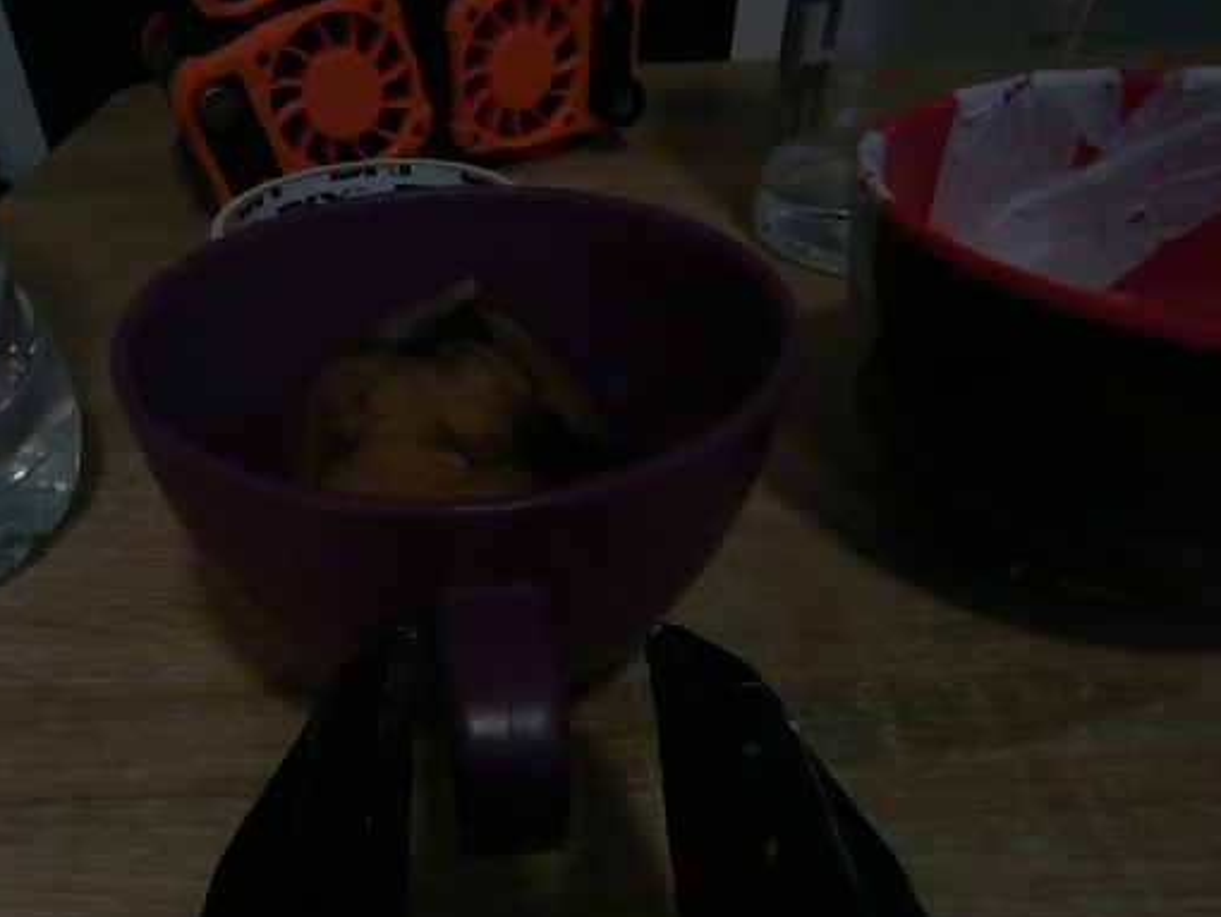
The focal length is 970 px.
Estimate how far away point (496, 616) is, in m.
0.110
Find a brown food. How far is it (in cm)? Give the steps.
Location: (441, 413)
Endpoints: (317, 387), (578, 387)
Size in the image = 578 - 317 = 261 px
True size ≈ 4.6 cm
Distance = focal length × true size / size in the image = 970 × 4.6 / 261 = 17.1 cm
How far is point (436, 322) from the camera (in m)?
0.172
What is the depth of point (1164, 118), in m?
0.193
